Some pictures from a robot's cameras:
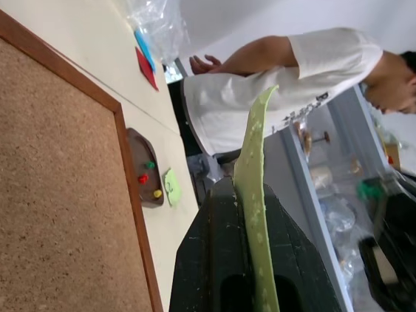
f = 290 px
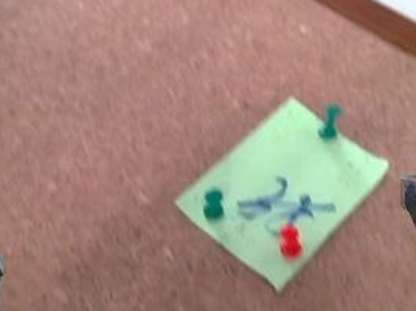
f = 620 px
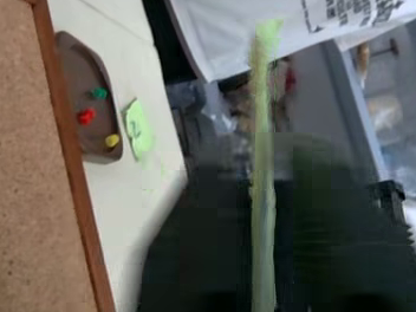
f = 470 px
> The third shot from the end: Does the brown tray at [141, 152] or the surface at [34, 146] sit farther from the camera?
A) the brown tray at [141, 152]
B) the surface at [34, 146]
A
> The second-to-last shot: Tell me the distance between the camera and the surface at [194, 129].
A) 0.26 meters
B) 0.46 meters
A
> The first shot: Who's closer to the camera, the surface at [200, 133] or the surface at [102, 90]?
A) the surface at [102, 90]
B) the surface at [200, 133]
A
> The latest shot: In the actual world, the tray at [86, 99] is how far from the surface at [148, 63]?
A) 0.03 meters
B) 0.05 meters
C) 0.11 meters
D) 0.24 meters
D
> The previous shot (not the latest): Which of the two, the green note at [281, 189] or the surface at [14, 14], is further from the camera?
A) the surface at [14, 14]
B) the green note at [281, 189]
A
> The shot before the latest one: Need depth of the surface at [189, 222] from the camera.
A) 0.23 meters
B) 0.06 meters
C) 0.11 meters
A
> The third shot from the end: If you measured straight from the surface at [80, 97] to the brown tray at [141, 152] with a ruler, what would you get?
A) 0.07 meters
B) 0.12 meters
B
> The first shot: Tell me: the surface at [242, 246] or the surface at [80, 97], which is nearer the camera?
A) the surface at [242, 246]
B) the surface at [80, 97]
A
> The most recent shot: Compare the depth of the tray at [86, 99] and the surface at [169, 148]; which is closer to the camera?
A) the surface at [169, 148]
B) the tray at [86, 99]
B
